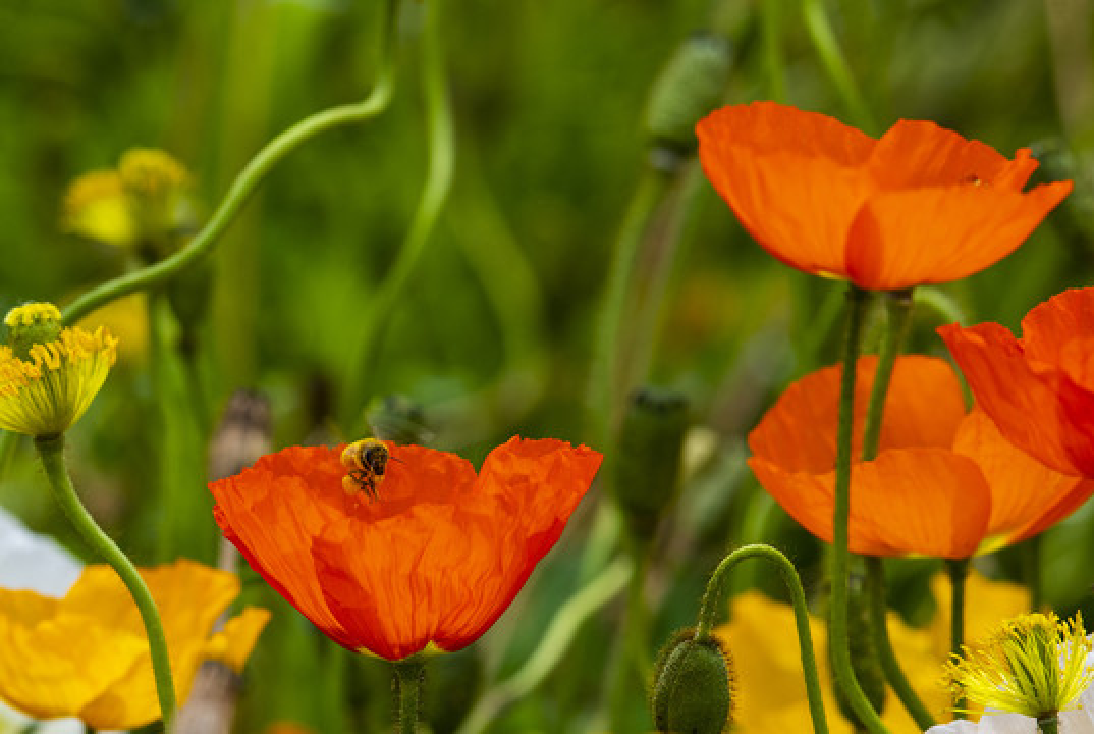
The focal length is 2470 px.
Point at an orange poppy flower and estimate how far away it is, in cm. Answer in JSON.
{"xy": [402, 537], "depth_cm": 37.8}
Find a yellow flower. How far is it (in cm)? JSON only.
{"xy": [1025, 665], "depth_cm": 37.6}
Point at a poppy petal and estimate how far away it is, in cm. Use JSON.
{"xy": [893, 502], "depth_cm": 41.6}
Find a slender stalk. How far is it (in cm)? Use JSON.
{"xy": [870, 449], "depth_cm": 43.2}
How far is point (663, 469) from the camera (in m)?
0.536
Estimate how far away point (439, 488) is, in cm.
41.2
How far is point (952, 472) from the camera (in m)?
0.411
